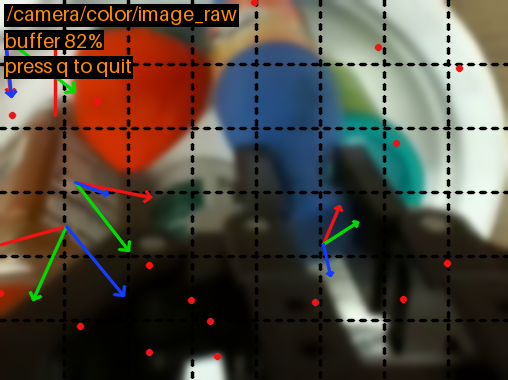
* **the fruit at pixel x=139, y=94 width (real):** 4.3 centimeters
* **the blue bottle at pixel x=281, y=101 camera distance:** 17.5 centimeters
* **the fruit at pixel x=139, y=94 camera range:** 22.0 centimeters
